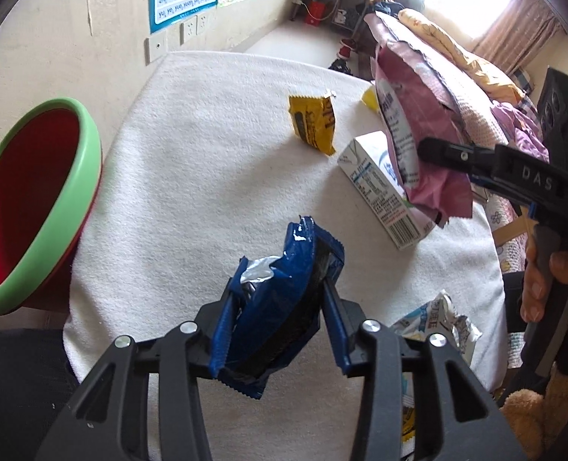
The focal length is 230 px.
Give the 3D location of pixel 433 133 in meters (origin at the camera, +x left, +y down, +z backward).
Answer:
(-0.106, -0.068, -0.128)

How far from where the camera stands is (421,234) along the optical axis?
6.92 inches

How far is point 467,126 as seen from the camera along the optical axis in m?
0.392

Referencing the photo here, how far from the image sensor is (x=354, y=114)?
0.900ft

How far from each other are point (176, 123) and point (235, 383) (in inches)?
8.97

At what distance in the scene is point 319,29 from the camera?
1.579 meters

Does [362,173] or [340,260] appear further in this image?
[362,173]

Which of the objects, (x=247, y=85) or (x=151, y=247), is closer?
(x=151, y=247)

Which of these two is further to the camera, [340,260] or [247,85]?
[247,85]

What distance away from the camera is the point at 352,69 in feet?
3.963

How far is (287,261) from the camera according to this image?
0.104 metres

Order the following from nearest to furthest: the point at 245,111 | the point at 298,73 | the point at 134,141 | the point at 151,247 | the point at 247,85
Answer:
1. the point at 151,247
2. the point at 134,141
3. the point at 245,111
4. the point at 247,85
5. the point at 298,73

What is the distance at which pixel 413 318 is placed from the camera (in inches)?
5.97

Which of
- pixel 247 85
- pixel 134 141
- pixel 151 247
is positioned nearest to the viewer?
pixel 151 247

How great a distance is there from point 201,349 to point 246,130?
0.669 feet

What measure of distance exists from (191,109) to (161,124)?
0.119 ft

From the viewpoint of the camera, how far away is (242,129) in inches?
8.41

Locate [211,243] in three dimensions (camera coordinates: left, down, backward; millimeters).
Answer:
(53, 10, -164)

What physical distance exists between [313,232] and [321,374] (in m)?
0.112

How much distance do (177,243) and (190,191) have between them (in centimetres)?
4.5

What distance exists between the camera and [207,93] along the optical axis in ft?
0.733

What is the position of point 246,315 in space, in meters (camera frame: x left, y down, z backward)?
(0.017, 0.038, -0.098)

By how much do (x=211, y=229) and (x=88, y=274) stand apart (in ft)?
0.341
